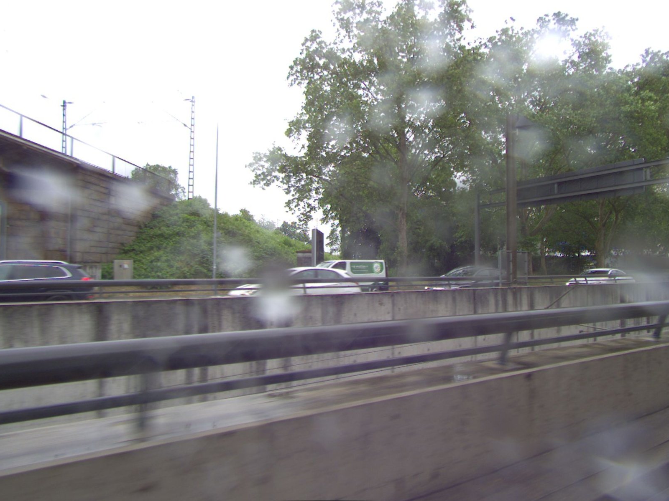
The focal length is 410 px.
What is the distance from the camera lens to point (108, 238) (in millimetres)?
22196

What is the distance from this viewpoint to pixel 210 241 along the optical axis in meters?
25.2

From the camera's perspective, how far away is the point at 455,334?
44.3 ft

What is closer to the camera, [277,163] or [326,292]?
[326,292]

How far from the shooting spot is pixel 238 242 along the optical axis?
27171 millimetres

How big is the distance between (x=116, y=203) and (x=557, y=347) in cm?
2297

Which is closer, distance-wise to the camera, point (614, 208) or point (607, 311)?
point (607, 311)

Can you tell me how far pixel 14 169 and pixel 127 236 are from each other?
727 cm

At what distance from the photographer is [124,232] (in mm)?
23907

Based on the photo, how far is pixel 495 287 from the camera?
14.6 metres

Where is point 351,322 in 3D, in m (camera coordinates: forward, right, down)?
(11.40, 0.48, 1.92)

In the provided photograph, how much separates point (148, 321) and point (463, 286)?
31.6 feet

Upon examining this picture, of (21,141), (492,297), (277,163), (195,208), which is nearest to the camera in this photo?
(492,297)

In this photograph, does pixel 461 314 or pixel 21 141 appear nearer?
pixel 461 314

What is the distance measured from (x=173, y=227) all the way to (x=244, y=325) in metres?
18.0

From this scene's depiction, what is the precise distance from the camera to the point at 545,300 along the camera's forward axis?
1620 centimetres

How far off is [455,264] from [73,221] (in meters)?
45.1

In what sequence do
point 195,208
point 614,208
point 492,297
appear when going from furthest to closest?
point 614,208 > point 195,208 > point 492,297

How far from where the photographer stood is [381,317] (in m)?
12.0

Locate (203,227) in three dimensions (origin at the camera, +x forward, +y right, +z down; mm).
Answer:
(26935, -8632, -1432)

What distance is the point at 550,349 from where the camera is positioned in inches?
638

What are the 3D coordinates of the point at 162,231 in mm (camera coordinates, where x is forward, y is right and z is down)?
(25222, -10601, -1138)

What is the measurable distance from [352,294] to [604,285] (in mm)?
13551
